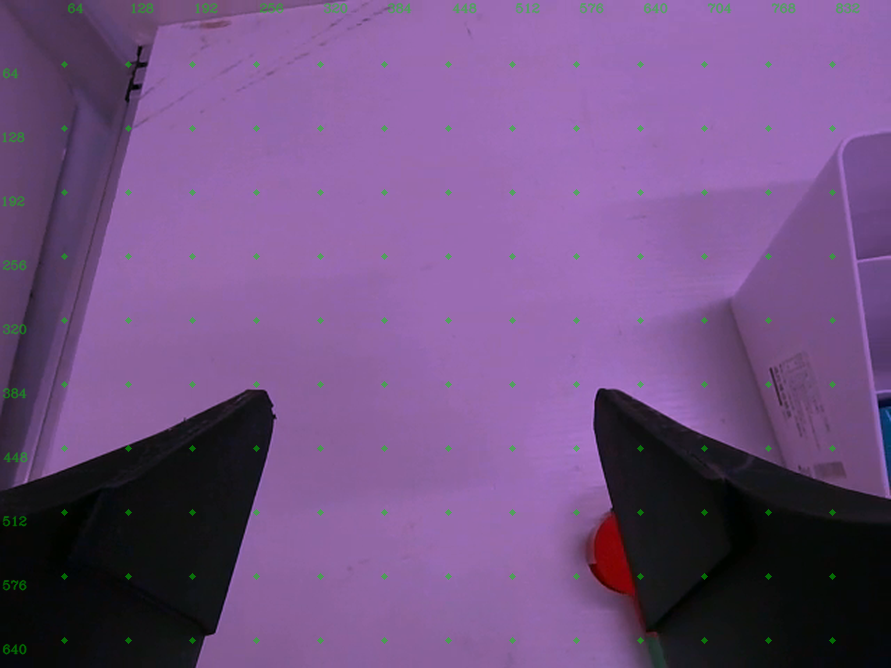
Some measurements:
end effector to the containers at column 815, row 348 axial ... 7.7 centimetres.
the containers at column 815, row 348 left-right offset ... Right by 18.0 centimetres.
